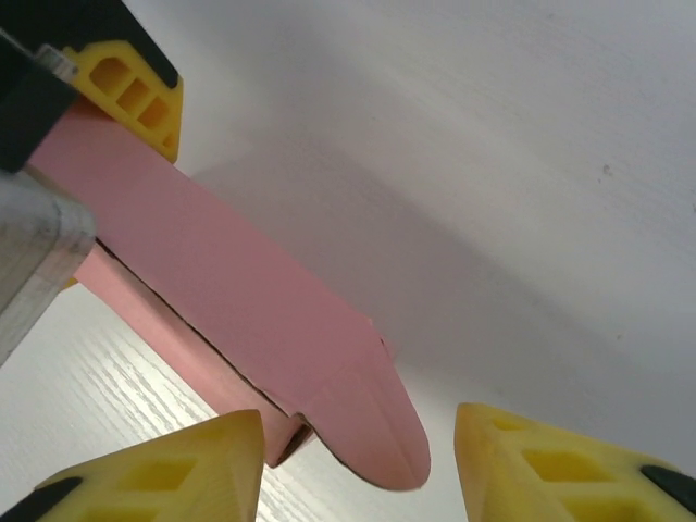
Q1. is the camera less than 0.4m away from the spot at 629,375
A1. yes

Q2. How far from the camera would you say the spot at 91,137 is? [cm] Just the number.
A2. 10.2

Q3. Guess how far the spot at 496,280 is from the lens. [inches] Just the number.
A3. 8.0

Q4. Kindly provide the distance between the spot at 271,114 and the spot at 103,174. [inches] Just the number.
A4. 6.0

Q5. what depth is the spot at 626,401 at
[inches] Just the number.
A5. 7.2

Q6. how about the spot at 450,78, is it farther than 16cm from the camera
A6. yes

